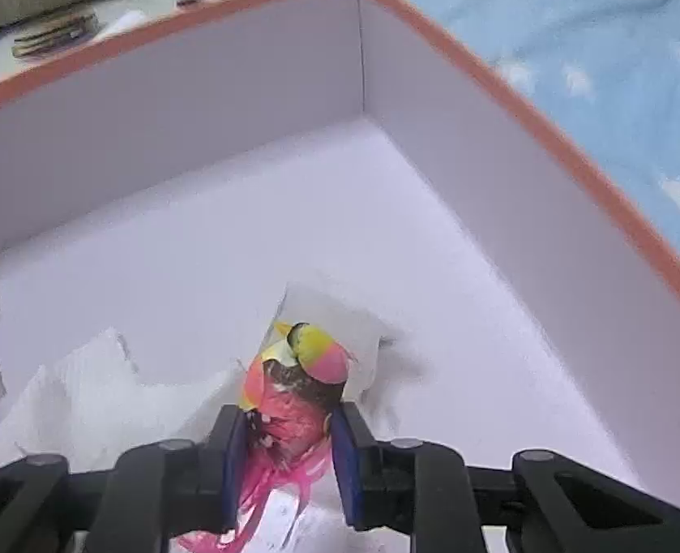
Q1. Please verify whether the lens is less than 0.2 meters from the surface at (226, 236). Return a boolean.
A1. False

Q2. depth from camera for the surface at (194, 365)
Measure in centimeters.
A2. 31.3

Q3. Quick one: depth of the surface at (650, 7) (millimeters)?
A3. 537

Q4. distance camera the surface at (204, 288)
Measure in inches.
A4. 13.5

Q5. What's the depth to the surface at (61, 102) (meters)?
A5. 0.317

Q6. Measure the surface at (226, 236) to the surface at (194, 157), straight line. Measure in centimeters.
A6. 6.8

